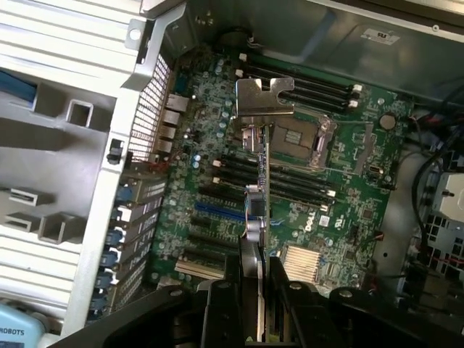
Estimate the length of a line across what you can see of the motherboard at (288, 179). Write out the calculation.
Actual size ≈ 28.8 cm
Edges: (168, 164), (389, 192)
Size in pixels = √((389 − 168)² + (192 − 164)²) = 223 px
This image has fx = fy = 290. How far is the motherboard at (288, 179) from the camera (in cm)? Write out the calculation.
Distance from the camera = focal length × actual size / size in pixels = 290 × 28.8 / 223 = 37.5 cm
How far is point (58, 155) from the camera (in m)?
0.384
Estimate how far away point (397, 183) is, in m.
0.366
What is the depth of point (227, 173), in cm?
36.3
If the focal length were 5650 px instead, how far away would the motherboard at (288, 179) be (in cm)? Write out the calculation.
Distance from the camera = focal length × actual size / size in pixels = 5650 × 28.8 / 223 = 729.7 cm
